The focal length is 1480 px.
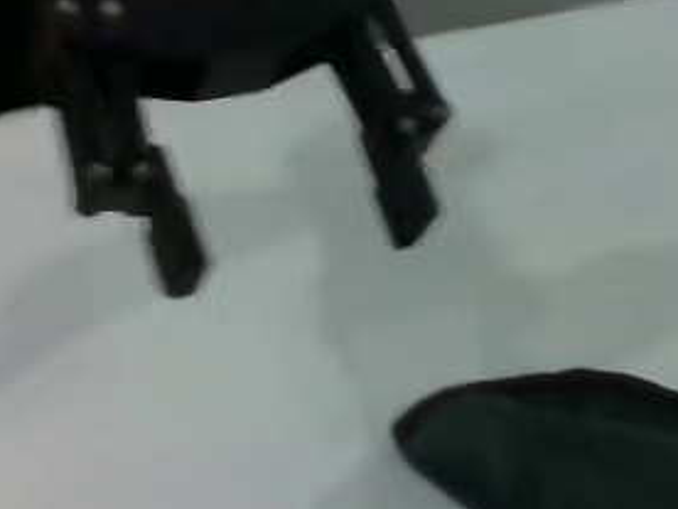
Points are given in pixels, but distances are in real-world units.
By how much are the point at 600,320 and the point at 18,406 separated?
0.20 metres

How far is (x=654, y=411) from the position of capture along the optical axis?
42.5 centimetres

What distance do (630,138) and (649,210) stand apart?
2.32 inches

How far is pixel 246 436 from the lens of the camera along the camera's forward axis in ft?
1.60

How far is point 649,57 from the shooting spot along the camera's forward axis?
677 mm

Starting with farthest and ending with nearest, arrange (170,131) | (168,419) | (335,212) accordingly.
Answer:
(170,131) → (335,212) → (168,419)

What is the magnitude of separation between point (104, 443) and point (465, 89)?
265 millimetres

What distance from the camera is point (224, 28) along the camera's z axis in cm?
34.8

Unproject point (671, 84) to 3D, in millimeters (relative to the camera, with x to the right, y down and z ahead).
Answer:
(147, -75, 650)

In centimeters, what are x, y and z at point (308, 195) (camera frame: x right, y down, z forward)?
(-1.3, -2.4, 62.0)

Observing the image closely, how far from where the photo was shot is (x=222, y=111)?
0.70 meters

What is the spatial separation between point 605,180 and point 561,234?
0.04 meters

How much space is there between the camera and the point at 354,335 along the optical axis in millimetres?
526

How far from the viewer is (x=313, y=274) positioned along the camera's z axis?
56.6cm

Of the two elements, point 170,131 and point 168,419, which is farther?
point 170,131

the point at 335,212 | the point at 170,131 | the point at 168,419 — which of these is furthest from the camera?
the point at 170,131

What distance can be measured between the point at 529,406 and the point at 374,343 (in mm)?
105

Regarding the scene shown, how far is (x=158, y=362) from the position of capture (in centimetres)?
53.2

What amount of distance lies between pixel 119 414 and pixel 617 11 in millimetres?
346

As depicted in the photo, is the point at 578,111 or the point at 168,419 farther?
the point at 578,111

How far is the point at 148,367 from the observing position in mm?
530

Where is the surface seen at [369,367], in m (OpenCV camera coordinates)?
(0.010, 0.039, 0.508)

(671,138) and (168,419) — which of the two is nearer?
(168,419)
